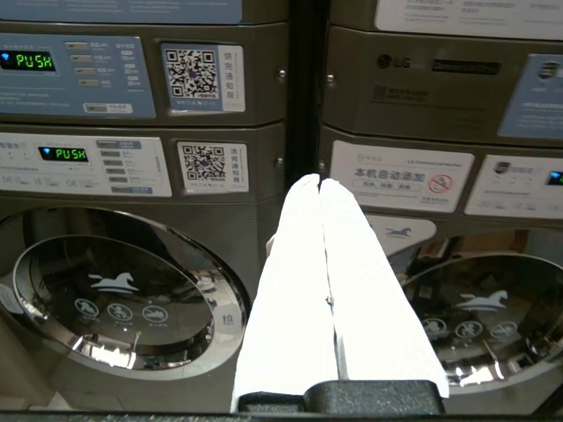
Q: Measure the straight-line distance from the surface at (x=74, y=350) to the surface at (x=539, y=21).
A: about 42.5 in
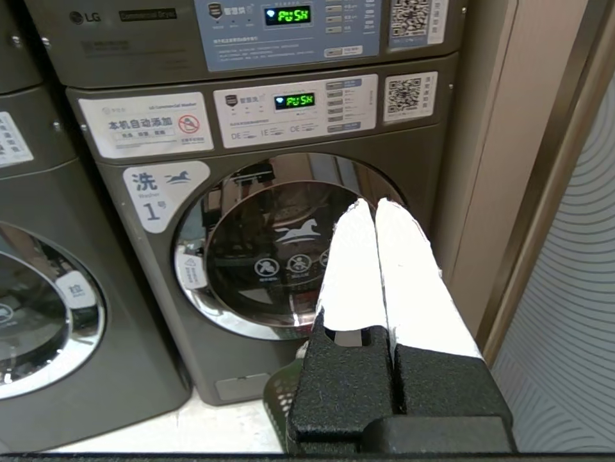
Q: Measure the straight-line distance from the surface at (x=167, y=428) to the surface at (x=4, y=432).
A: about 15.7 in
